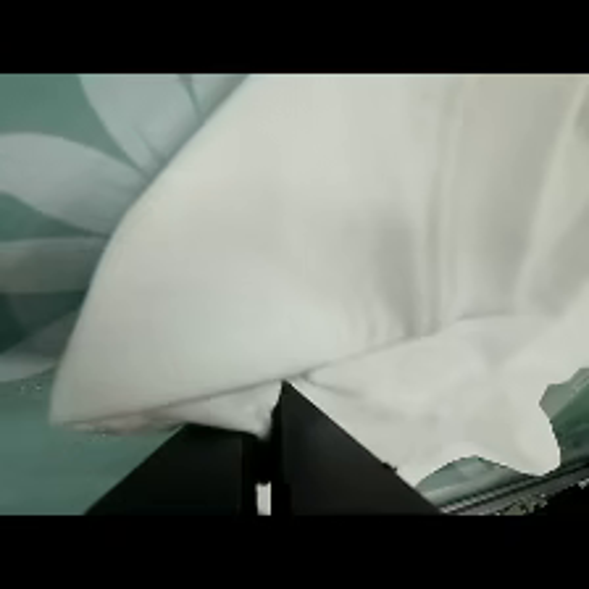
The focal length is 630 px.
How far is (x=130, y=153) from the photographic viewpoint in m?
0.108

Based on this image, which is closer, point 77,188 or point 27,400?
point 77,188

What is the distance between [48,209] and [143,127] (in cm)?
2.2

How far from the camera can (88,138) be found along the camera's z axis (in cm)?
10.3

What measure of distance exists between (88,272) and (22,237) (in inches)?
0.61

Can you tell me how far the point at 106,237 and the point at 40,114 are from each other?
28 millimetres

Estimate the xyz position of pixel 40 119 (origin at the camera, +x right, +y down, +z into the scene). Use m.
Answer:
(-0.036, -0.028, 0.097)

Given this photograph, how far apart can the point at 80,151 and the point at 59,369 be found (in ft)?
0.181

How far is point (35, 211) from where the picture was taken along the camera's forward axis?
0.108 meters

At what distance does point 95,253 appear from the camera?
121mm

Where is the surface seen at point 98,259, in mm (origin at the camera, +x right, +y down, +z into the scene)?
(-34, -9, 122)

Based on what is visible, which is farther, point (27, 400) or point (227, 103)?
point (27, 400)

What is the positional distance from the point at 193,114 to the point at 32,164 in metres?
0.028

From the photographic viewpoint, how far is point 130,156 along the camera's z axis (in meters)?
0.109

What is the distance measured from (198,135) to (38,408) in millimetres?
76

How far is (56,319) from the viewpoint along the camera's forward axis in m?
0.128

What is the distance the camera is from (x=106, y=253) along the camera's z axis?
121mm

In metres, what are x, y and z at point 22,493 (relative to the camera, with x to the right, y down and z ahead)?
(-0.067, 0.050, 0.168)

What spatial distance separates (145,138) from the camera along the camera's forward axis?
0.353 ft

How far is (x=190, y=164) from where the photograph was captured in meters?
0.115
